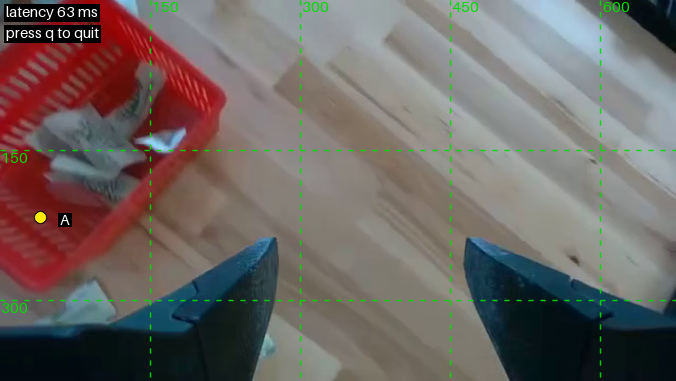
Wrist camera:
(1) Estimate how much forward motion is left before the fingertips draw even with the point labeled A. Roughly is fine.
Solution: 112 mm.
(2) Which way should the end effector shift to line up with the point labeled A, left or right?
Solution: Left.
